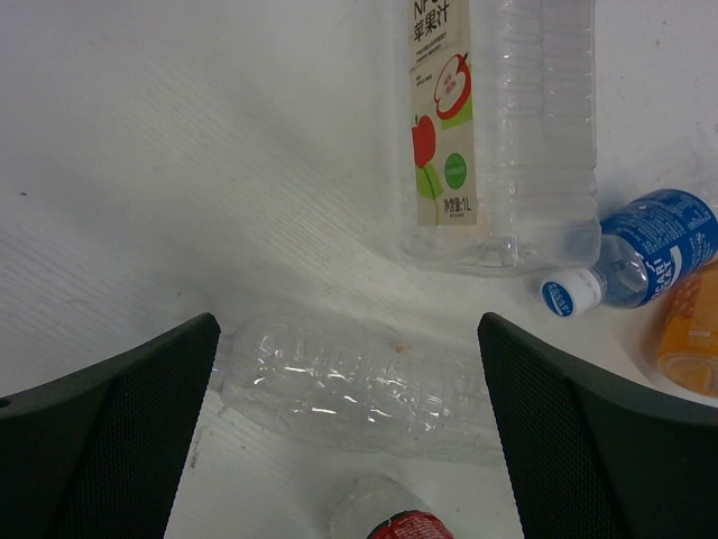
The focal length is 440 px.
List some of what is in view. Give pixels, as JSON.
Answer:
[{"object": "crushed clear bottle", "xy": [348, 387]}]

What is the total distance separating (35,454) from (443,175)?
18.9cm

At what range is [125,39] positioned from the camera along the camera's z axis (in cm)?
20.1

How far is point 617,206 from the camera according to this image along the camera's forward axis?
0.329 meters

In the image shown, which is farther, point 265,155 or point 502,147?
point 265,155

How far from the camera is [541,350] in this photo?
4.15 inches

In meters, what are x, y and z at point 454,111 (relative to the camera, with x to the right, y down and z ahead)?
(0.041, -0.075, 0.202)

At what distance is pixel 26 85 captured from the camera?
0.619 feet

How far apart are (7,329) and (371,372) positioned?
0.183 metres

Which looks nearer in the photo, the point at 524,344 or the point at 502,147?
the point at 524,344

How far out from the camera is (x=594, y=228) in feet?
0.716

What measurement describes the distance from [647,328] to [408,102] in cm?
27.1

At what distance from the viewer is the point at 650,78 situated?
328 mm

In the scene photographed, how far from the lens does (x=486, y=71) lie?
0.624ft

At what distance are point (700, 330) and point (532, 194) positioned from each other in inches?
8.21

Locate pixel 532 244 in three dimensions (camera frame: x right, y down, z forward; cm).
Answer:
(7.7, -1.3, 20.3)

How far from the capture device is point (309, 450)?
10.03 inches

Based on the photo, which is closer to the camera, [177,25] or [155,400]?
[155,400]
